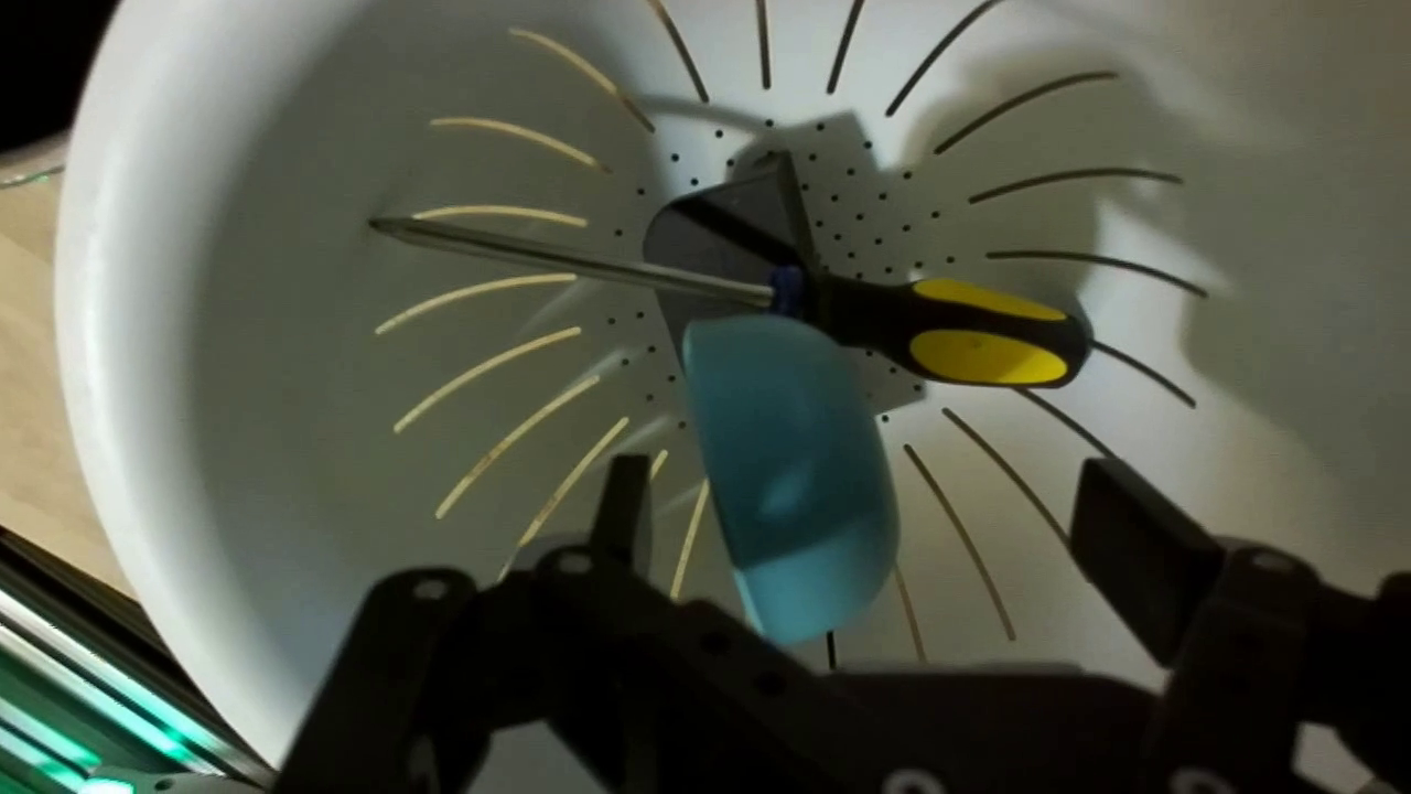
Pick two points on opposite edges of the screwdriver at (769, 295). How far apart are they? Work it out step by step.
True span ≈ 18.8 cm
Endpoints: (380, 217), (1086, 359)
Span in pixels = √((1086 - 380)² + (359 - 217)²) = 720 px
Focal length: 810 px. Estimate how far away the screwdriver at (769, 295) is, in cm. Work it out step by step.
Distance from the camera = focal length · true span / span in pixels = 810 · 18.8 / 720 = 21.1 cm
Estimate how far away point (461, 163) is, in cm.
21.0
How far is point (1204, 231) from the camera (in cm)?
18.6
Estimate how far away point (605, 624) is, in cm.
9.9
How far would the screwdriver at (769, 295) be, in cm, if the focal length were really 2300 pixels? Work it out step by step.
Distance from the camera = focal length · true span / span in pixels = 2300 · 18.8 / 720 = 60.1 cm
